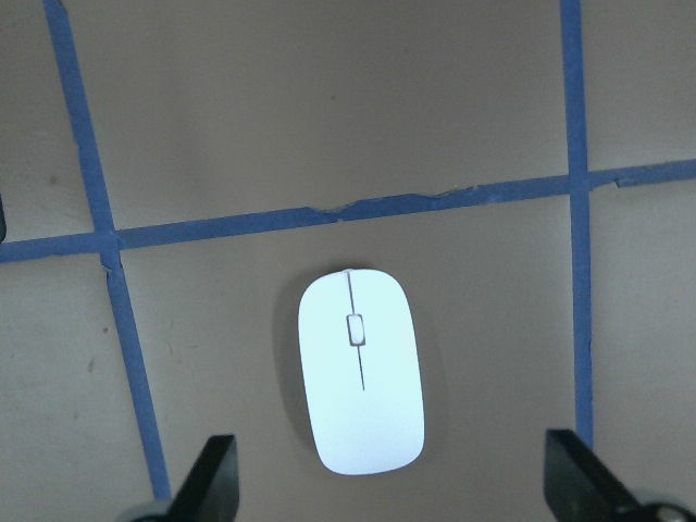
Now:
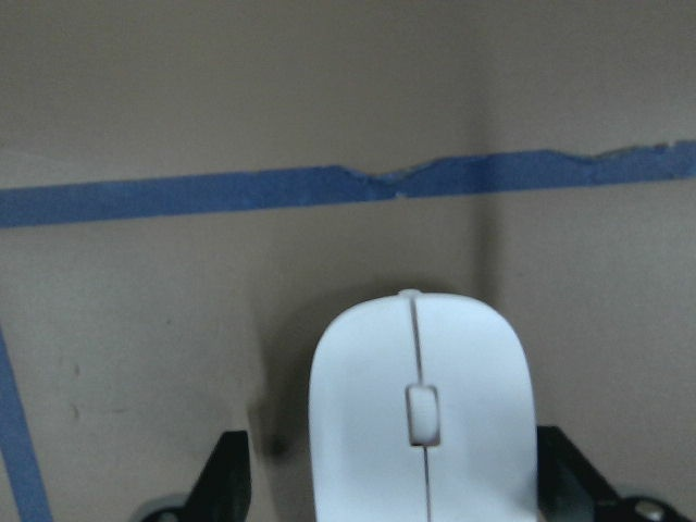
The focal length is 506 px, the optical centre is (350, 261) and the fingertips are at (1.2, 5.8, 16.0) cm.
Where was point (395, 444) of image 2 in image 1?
[343, 345]
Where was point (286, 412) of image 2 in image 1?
[285, 340]
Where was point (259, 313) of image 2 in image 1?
[269, 287]
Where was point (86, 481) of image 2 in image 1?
[176, 388]
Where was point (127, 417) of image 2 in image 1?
[199, 350]
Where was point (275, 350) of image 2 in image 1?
[278, 306]
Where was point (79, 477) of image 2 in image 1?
[172, 387]
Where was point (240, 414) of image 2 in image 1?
[260, 344]
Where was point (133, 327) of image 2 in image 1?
[202, 299]
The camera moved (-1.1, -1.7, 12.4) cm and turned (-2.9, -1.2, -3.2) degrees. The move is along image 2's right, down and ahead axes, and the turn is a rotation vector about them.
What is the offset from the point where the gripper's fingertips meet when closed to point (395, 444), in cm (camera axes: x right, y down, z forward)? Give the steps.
Match in image 1: (343, 345)
Lens distortion: small
With the camera's turn undone = (343, 345) rotated by (2.9, 1.2, 3.2) degrees = (350, 319)
Shift in y = 319 - 444 = -125 px
Pixels from centre = 319 - 261 = 58 px
Depth = (focal length * move down - pixels from centre * move ahead) / shift = (506 * (-1.7) - 58 * 12.4) / (-125) = (-860.2 - 719.2) / (-125) = -1579.4 / (-125) = 12.6 cm
Right of the camera = (x - centre x) * depth / focal length = (395 - 350) * 12.6 / 506 = 1.1 cm
Down from the camera = (y - centre y) * depth / focal length = (444 - 261) * 12.6 / 506 = 4.6 cm
From the fingertips = (right, down, depth) - fingertips = (1.1, 4.6, 12.6) - (1.2, 5.8, 16.0) = (-0.1, -1.2, -3.4) cm
Between the fingers? maybe
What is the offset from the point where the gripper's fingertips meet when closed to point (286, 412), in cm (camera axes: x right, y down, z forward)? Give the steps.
Match in image 1: (285, 340)
Lens distortion: small
With the camera's turn undone = (285, 340) rotated by (2.9, 1.2, 3.2) degrees = (293, 310)
Shift in y = 310 - 412 = -102 px
Pixels from centre = 310 - 261 = 49 px
Depth = (focal length * move down - pixels from centre * move ahead) / shift = (506 * (-1.7) - 49 * 12.4) / (-102) = (-860.2 - 607.6) / (-102) = -1467.8 / (-102) = 14.4 cm
Right of the camera = (x - centre x) * depth / focal length = (286 - 350) * 14.4 / 506 = -1.8 cm
Down from the camera = (y - centre y) * depth / focal length = (412 - 261) * 14.4 / 506 = 4.3 cm
From the fingertips = (right, down, depth) - fingertips = (-1.8, 4.3, 14.4) - (1.2, 5.8, 16.0) = (-3.0, -1.5, -1.6) cm
Between the fingers? maybe
